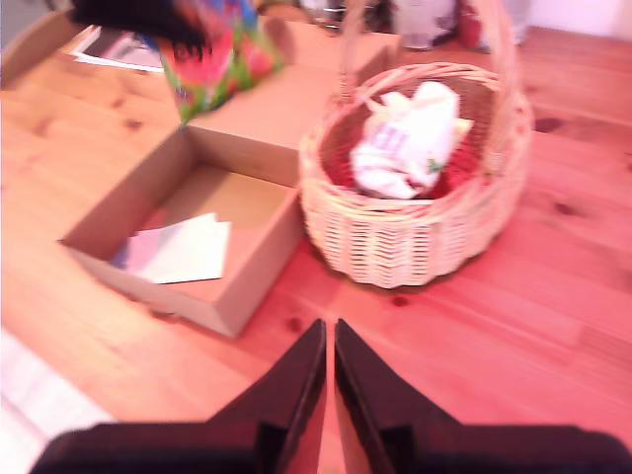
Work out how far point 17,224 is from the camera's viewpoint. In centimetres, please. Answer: 56.6 cm
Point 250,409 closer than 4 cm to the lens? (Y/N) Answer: N
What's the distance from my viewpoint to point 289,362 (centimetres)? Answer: 10.1 cm
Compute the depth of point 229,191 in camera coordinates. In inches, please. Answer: 21.5 in
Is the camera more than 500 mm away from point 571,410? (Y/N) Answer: N
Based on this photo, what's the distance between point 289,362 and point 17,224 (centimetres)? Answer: 60.1 cm
